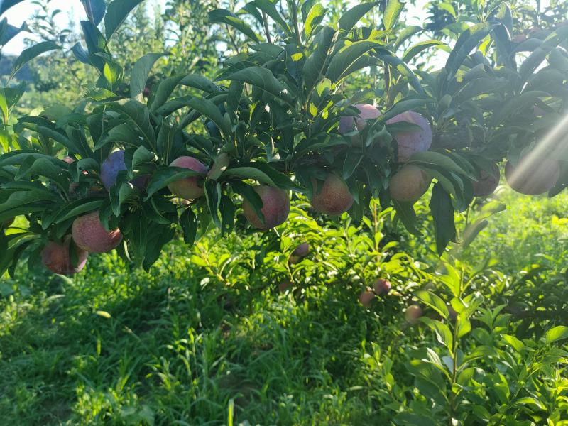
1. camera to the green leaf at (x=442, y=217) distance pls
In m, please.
Around 0.801 metres
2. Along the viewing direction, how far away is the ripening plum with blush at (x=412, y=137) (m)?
Around 0.729 metres
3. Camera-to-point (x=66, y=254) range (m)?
Around 0.855 metres
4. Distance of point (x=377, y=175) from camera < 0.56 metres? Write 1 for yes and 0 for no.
0
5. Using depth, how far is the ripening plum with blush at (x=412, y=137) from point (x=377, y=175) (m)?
Around 0.053 metres
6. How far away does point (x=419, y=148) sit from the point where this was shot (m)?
Around 0.732 metres
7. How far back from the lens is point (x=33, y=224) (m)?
Around 0.789 metres
